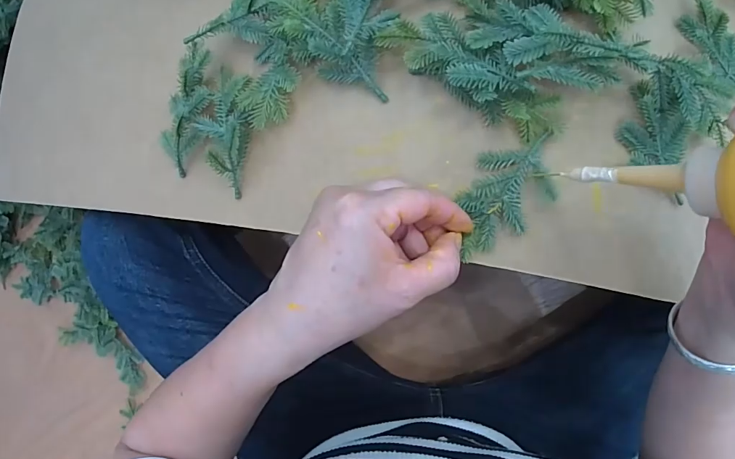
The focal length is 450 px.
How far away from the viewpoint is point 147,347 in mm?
371

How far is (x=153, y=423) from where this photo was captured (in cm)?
26.0

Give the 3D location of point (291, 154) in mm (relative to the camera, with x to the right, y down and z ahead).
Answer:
(-50, -49, 286)

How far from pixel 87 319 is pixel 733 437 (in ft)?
2.27

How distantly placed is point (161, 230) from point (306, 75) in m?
0.19

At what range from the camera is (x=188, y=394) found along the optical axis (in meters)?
0.25

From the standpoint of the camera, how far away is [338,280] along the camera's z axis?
0.21 metres

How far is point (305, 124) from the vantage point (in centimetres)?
28.2

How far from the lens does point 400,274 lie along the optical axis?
8.68 inches

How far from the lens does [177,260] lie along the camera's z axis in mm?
369

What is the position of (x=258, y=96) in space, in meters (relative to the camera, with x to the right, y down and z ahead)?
(-0.069, -0.084, 0.264)

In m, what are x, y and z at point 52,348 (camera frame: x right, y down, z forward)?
(-0.496, 0.151, 0.548)

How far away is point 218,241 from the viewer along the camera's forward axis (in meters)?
0.41

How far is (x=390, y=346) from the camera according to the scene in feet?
1.68
